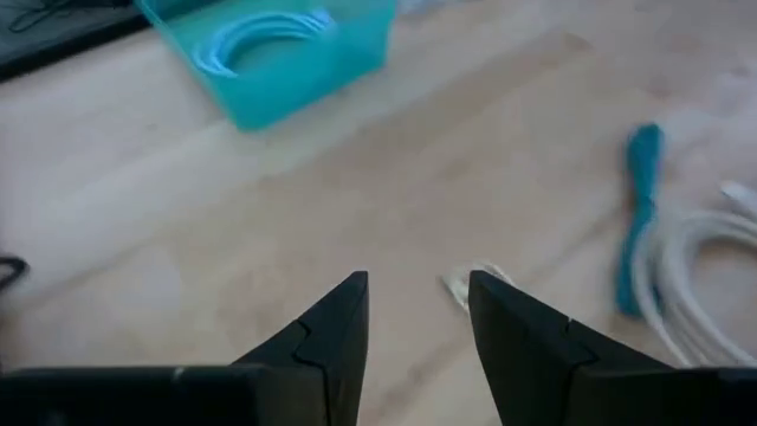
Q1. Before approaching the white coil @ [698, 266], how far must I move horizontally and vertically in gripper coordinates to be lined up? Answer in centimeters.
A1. Right by 20.3 cm, then down by 6.3 cm.

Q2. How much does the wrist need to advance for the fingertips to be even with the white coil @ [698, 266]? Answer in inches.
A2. Around 5.2 in.

